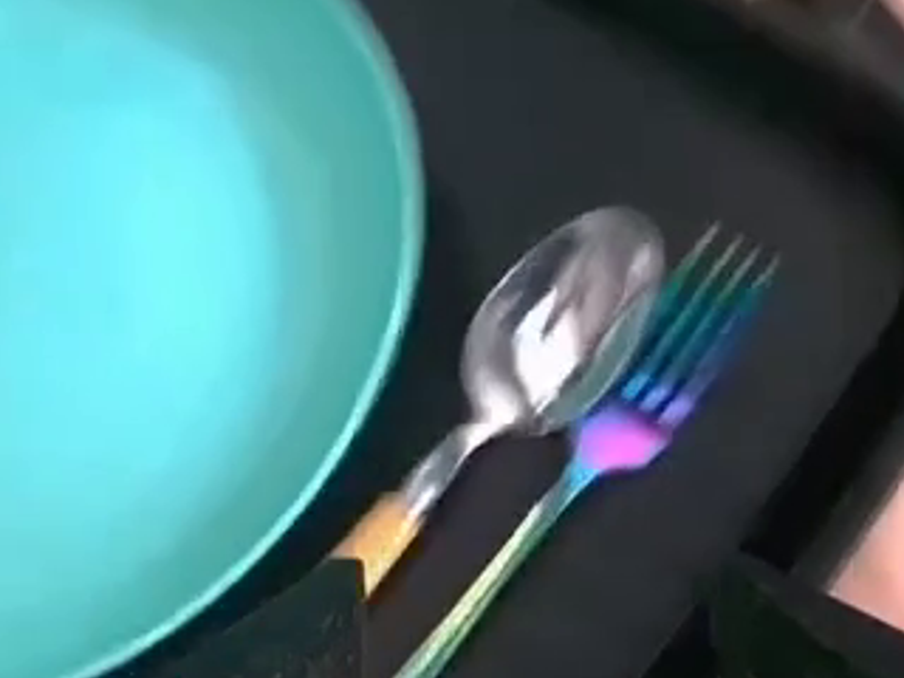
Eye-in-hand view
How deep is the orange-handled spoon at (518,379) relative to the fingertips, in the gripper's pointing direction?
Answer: 14 cm
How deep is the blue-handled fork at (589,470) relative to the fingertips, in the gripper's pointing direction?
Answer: 13 cm
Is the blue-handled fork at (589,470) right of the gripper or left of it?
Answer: Right
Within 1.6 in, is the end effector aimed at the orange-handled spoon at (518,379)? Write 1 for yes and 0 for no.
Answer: 1
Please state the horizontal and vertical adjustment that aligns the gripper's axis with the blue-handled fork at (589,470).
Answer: Right by 2 cm / down by 4 cm
